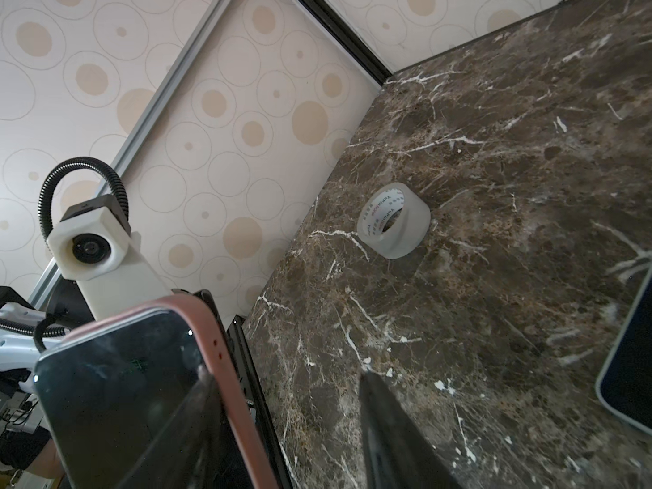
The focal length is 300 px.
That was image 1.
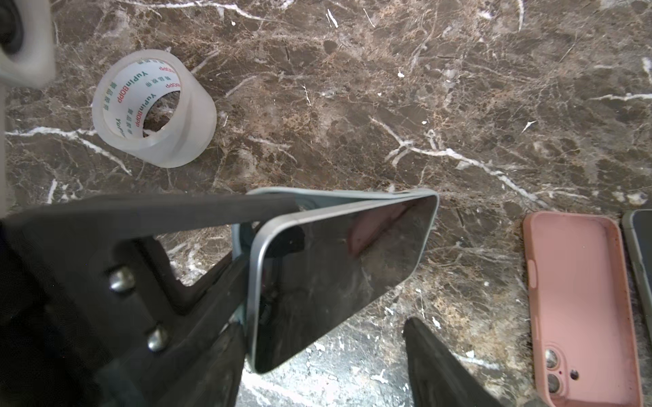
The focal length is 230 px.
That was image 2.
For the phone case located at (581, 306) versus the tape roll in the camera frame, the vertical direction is down.
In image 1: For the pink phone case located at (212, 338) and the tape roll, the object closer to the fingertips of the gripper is the pink phone case.
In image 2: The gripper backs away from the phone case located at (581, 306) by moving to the left.
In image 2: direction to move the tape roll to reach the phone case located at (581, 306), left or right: right
